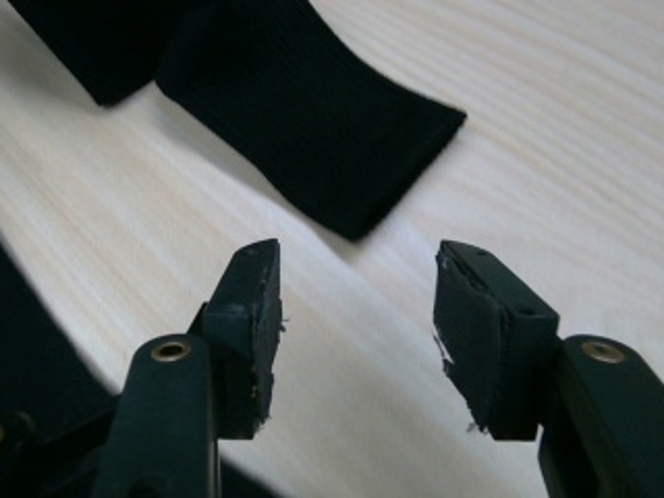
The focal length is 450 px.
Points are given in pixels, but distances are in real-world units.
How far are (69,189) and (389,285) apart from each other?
0.135 metres

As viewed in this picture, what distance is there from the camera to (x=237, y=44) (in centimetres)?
19.5

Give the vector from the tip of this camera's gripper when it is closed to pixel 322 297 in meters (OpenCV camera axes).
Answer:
(-0.009, 0.011, 0.050)

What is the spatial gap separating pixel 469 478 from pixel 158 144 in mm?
172

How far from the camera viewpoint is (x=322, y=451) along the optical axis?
0.142 meters

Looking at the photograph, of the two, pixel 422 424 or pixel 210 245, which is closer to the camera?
pixel 422 424

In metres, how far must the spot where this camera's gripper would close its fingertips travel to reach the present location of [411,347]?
0.055

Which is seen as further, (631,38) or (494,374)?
(631,38)

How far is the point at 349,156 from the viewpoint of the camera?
0.602ft

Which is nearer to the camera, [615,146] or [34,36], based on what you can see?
[615,146]

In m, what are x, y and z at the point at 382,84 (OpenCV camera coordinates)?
(0.022, -0.073, 0.200)

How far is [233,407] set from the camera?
0.248 feet

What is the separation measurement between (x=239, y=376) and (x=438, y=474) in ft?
0.308

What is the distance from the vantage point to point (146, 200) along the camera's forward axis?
18.0 centimetres

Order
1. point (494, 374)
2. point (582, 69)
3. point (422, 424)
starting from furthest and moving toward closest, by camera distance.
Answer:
point (582, 69)
point (422, 424)
point (494, 374)

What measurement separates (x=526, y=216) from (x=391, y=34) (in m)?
0.109

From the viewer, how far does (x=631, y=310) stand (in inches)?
6.34

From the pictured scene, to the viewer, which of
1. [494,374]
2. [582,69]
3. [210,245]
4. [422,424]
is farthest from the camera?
[582,69]

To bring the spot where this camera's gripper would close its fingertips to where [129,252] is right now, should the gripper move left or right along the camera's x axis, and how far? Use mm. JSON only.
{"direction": "left", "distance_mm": 83}

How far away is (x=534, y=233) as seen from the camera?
17.3 cm

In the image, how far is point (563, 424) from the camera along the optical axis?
6.8 centimetres

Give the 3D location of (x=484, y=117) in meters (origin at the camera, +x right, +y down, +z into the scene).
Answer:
(0.066, -0.057, 0.196)

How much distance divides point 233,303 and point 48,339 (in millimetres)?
118

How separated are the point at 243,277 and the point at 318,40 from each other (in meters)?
0.152

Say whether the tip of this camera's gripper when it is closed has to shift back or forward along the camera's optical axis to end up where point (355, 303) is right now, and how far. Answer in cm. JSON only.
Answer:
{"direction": "forward", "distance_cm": 4.9}

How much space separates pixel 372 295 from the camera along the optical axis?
0.163 meters

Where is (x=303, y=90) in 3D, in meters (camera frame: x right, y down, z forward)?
(-0.012, -0.069, 0.196)
